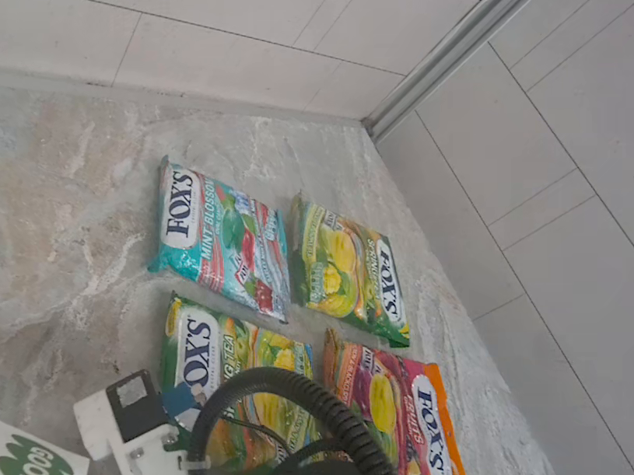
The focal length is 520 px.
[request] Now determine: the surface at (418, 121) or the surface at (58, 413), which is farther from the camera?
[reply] the surface at (418, 121)
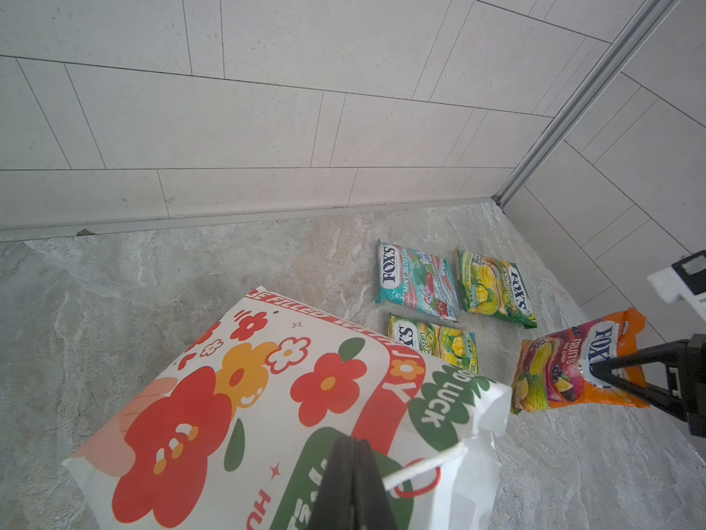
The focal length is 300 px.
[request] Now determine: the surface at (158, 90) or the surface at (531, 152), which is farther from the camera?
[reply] the surface at (531, 152)
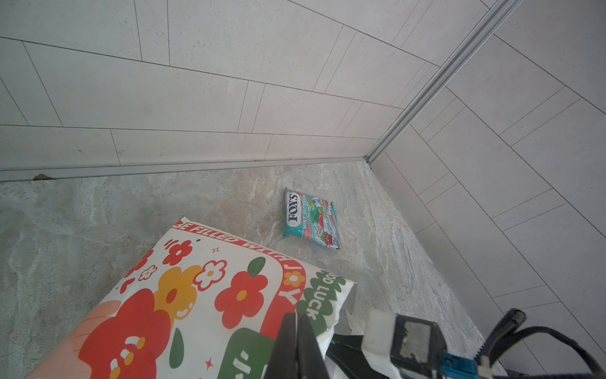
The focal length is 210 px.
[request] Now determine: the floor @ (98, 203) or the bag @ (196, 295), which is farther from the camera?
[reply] the floor
